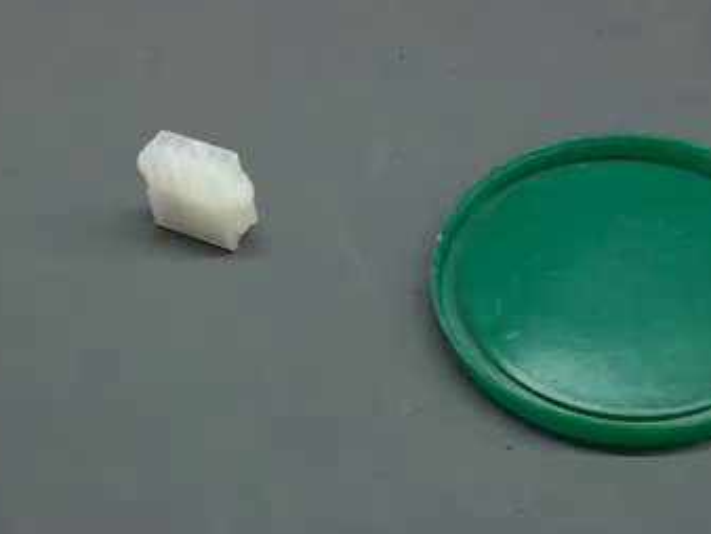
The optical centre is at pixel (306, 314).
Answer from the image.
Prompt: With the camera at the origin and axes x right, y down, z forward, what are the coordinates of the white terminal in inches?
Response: (-1.0, -1.2, 12.0)

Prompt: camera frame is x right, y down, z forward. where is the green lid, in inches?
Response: (2.8, -0.3, 11.3)

